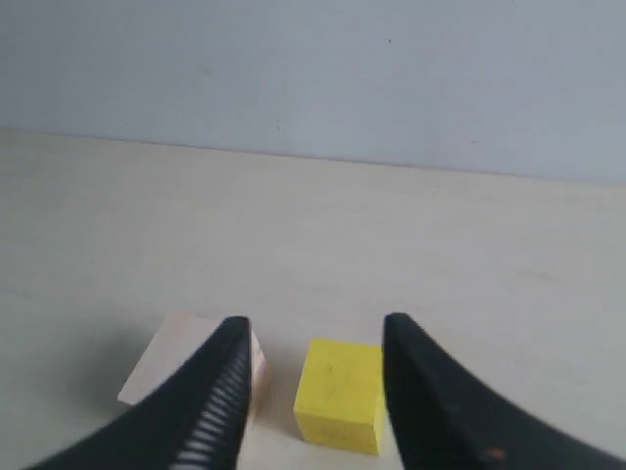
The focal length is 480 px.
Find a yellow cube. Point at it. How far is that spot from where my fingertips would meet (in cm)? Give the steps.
Where the fingertips would meet: at (317, 351), depth ≈ 12.0 cm
Yellow cube: at (339, 399), depth ≈ 35.7 cm
Ahead = object depth - fingertip depth = 35.7 - 12.0 = 23.7 cm
Right of the fingertips ≈ 2.0 cm
Down from the fingertips ≈ 10.1 cm
Straight-line distance = √(ahead² + right² + down²) = √(23.7² + 2.0² + 10.1²) = 25.8 cm
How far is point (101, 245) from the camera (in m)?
0.61
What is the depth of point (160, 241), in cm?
59.4
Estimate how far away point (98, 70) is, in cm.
68.2
